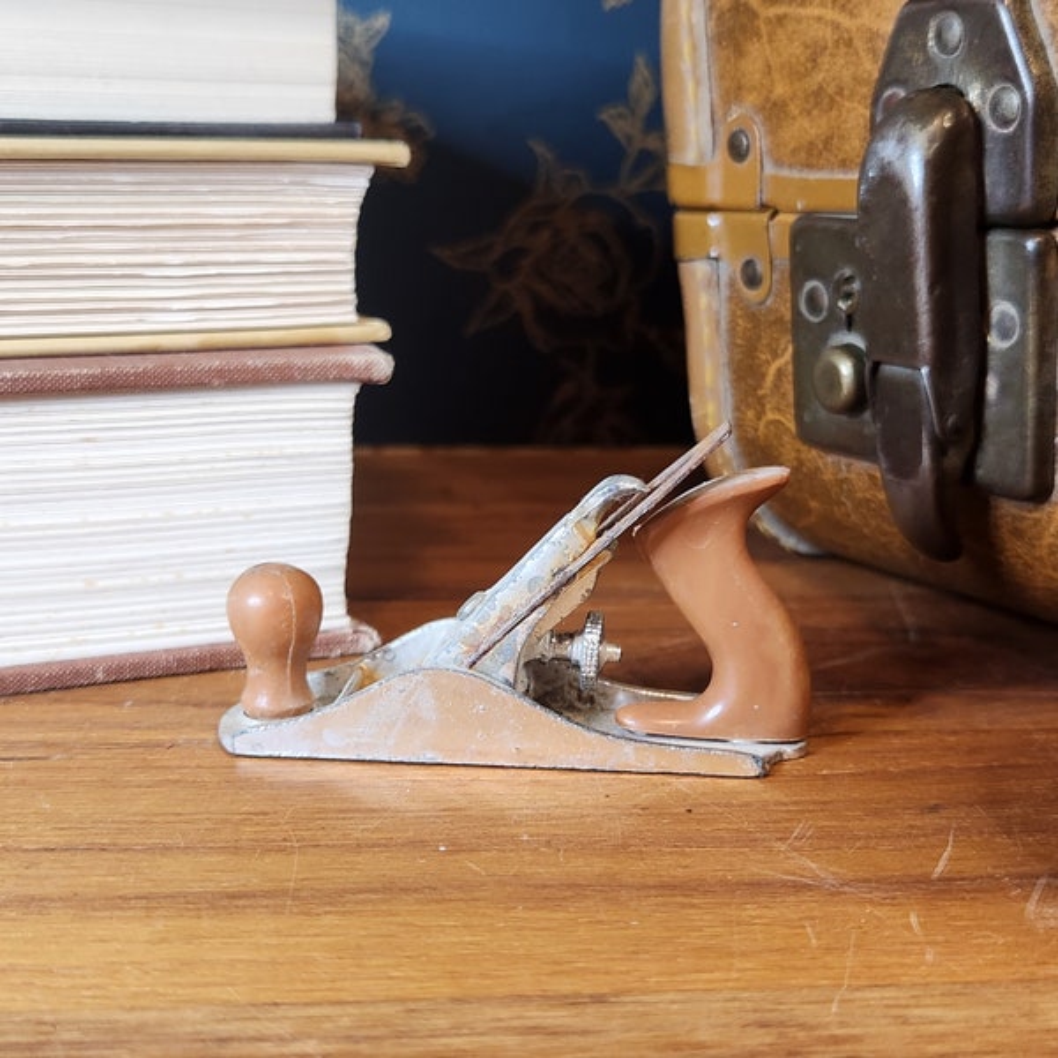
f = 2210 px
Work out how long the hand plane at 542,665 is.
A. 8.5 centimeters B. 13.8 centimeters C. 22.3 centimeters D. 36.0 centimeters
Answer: A
